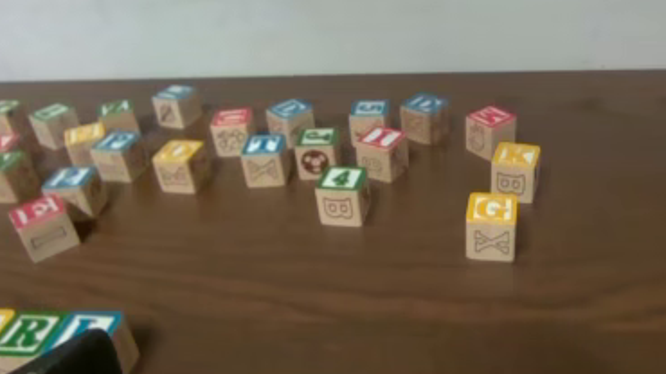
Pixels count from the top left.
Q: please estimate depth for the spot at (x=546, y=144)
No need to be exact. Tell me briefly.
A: 460 mm, roughly.
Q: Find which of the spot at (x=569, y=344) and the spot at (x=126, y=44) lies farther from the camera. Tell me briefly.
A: The spot at (x=126, y=44).
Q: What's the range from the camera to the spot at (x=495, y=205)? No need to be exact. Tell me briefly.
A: Depth: 350 mm.
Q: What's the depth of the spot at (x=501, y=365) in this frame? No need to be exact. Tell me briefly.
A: 290 mm, roughly.
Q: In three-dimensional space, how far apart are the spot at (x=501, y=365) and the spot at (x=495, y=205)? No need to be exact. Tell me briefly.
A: Somewhere around 100 mm.
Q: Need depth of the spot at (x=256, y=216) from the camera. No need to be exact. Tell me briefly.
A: Estimated at 429 mm.
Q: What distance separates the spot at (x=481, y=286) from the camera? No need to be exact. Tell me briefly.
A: The camera is 338 mm from the spot at (x=481, y=286).
